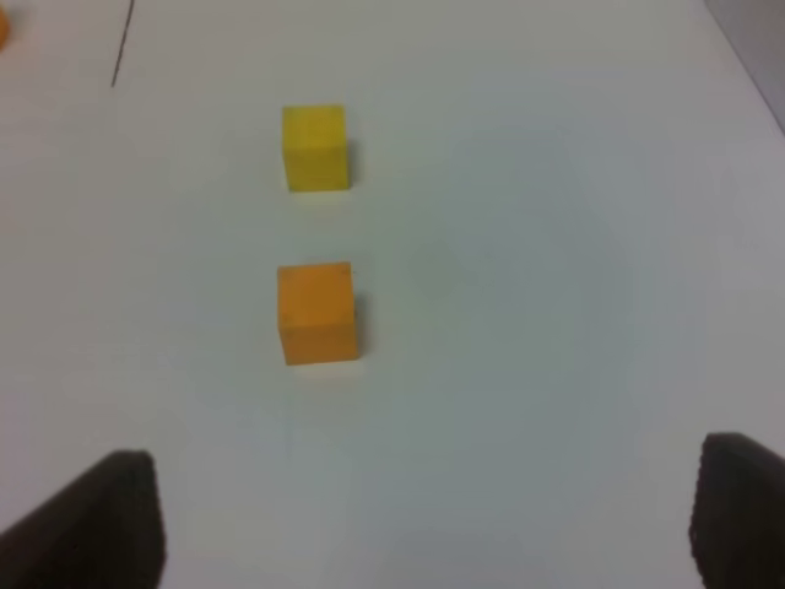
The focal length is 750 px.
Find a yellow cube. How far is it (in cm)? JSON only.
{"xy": [314, 129], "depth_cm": 47.0}
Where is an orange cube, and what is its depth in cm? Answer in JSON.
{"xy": [317, 328], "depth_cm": 38.3}
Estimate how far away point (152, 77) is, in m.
0.574
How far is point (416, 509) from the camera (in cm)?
36.4
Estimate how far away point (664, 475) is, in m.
0.379
